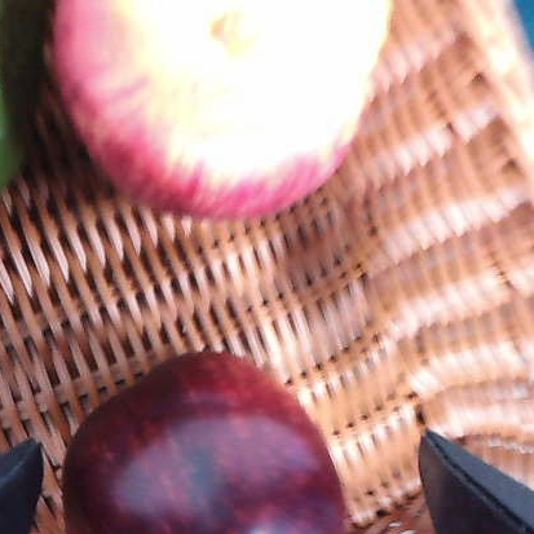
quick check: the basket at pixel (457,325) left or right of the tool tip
right

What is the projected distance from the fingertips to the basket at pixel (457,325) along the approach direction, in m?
about 0.046 m

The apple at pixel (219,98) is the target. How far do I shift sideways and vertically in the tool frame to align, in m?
left by 0.004 m; up by 0.070 m

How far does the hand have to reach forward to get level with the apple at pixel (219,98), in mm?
about 11 mm

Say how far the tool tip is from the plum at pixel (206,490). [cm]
about 1.6 cm

